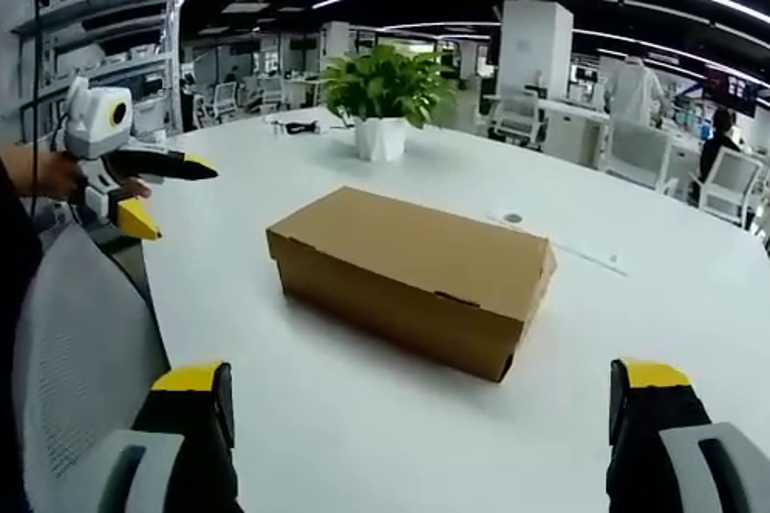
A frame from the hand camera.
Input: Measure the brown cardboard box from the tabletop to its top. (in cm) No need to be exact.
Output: I'd say 9 cm.
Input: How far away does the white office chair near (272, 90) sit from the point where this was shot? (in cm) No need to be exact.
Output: Somewhere near 542 cm.
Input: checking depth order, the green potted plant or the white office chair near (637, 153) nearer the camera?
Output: The green potted plant sits closer.
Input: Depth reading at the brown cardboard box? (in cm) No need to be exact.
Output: The depth is 28 cm.
